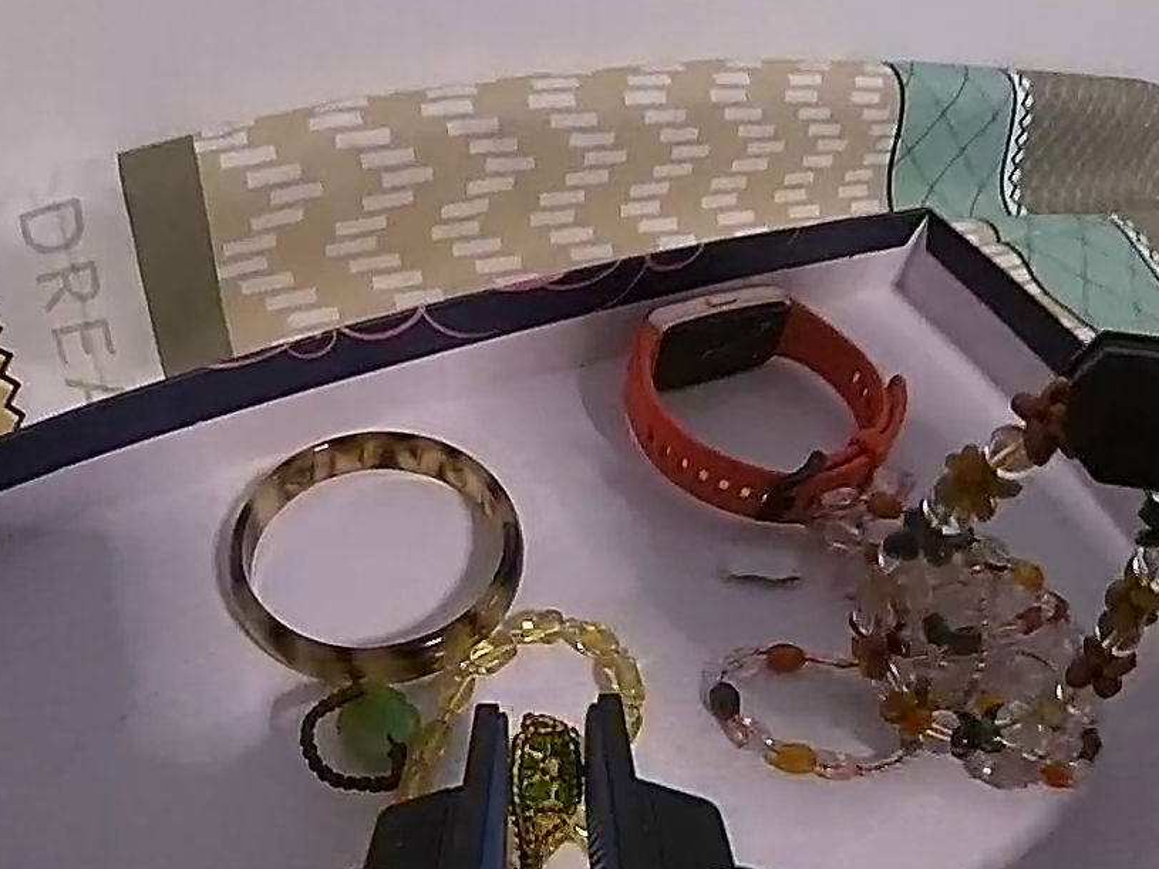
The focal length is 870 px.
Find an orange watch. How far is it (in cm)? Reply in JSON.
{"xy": [714, 336], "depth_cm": 21.6}
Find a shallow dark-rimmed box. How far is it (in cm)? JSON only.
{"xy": [90, 753], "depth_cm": 14.7}
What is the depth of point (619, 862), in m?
0.086
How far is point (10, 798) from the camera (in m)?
0.135
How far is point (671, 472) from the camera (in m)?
0.198
